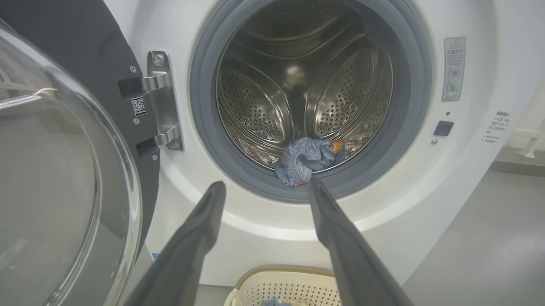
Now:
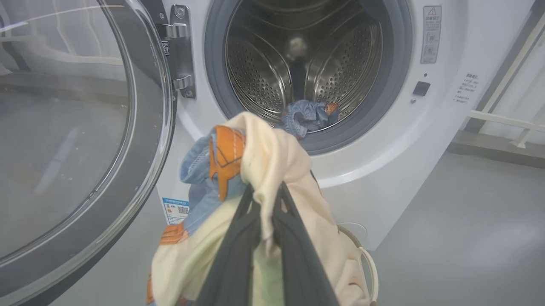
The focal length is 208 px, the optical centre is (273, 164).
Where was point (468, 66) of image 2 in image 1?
[498, 104]
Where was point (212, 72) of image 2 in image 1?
[200, 121]
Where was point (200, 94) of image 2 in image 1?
[187, 144]
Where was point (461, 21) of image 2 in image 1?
[490, 54]
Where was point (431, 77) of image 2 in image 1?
[455, 116]
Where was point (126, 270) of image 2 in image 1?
out of view
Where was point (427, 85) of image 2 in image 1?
[450, 124]
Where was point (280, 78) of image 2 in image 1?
[277, 107]
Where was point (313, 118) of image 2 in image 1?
[318, 158]
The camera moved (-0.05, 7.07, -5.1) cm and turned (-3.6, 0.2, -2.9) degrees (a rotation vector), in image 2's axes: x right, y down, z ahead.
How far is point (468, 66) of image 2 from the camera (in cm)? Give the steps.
Match in image 1: (498, 104)
Lens distortion: too large to triangulate
Estimated depth ≈ 30.7 cm
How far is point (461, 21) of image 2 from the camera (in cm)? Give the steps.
Match in image 1: (490, 54)
Lens distortion: too large to triangulate
Estimated depth ≈ 28.0 cm
